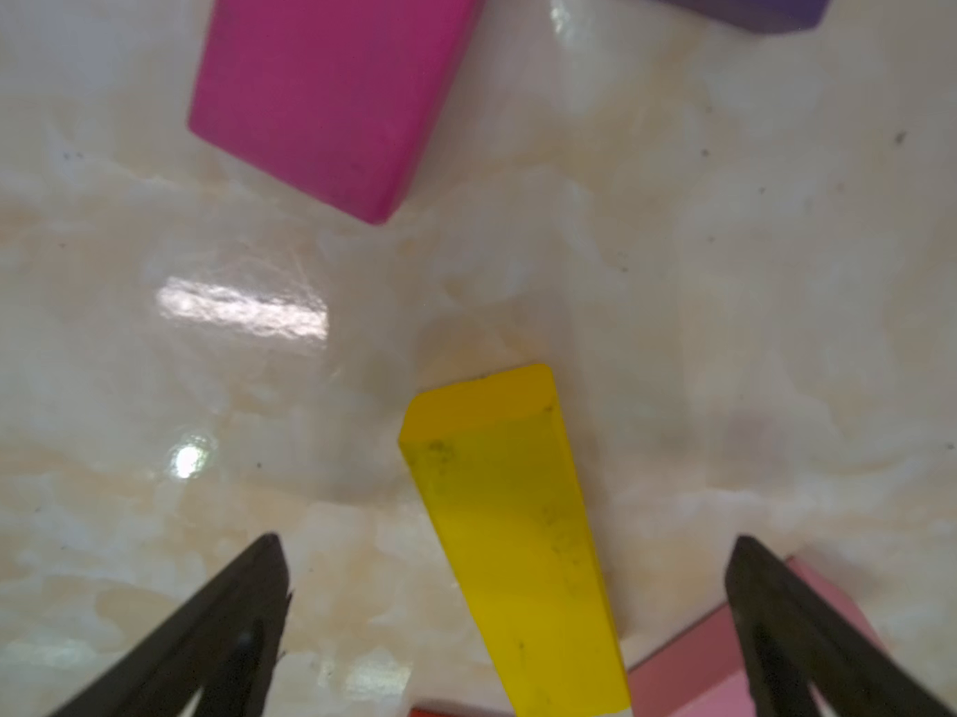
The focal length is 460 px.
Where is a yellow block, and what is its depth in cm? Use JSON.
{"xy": [484, 445], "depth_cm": 8.5}
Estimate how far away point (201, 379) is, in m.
0.10
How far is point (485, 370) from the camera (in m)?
0.10
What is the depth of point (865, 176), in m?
0.09
